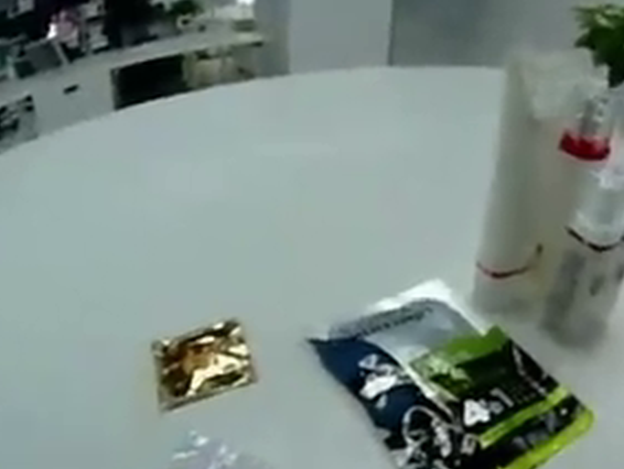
closer to viewer the spot at (439, 265) vs the spot at (73, 58):
spot at (439, 265)
closer to viewer the spot at (102, 117) vs the spot at (521, 16):
spot at (102, 117)
closer to viewer the spot at (146, 40) vs the spot at (173, 201):
spot at (173, 201)
camera range to the spot at (126, 241) (cm):
44.3
the spot at (126, 241)–the spot at (439, 265) distance (cm):
29.9
true distance the spot at (173, 201) to the spot at (146, 40) (cm):
334.5
